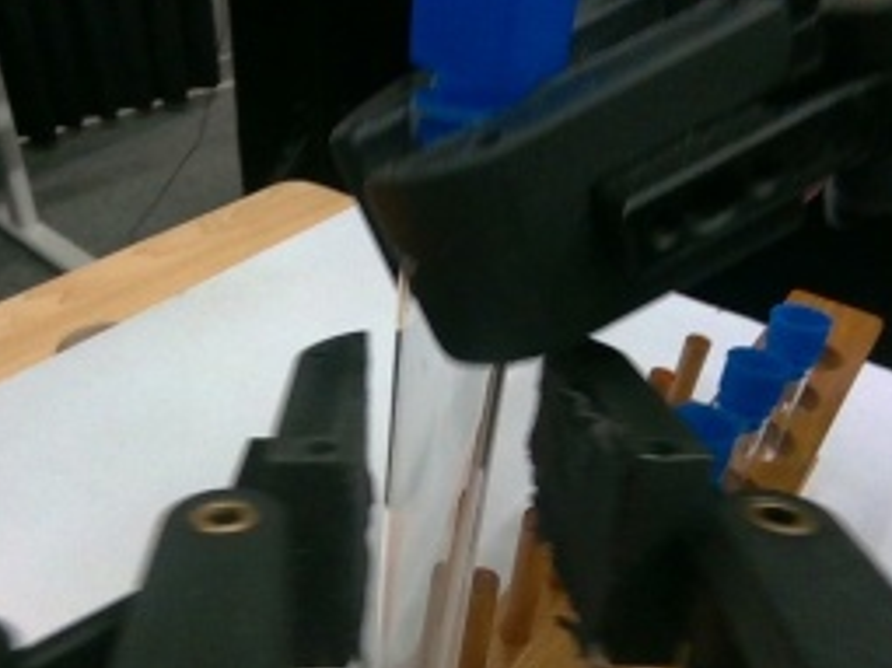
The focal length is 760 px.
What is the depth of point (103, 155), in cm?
213.8
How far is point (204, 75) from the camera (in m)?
2.54
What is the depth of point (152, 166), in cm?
210.0
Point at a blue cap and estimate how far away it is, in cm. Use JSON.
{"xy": [799, 327], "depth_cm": 21.5}
